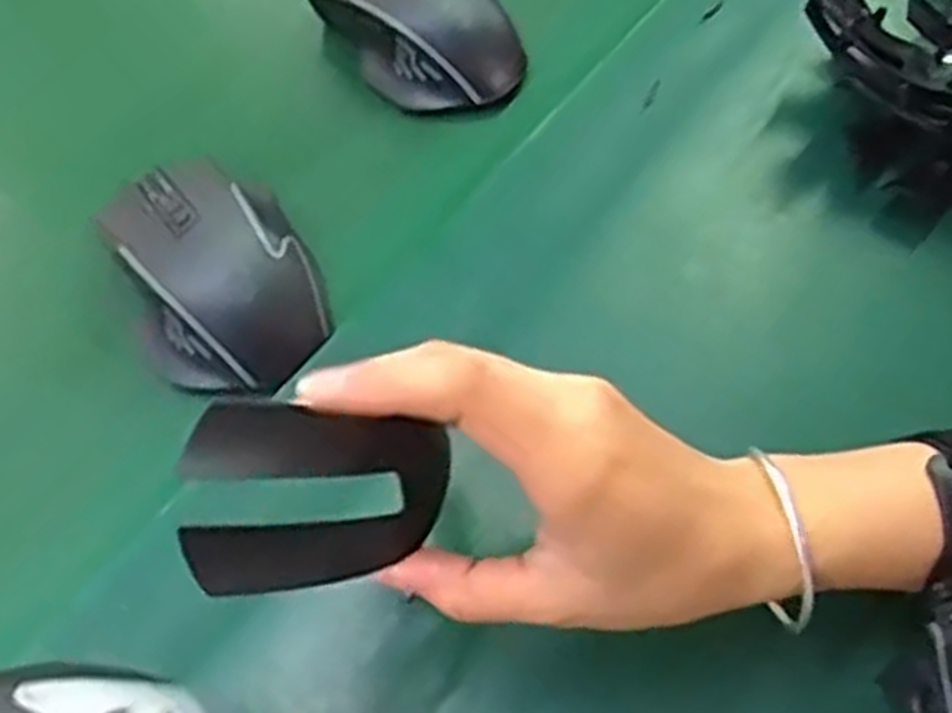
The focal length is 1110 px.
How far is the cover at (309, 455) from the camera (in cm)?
31.0
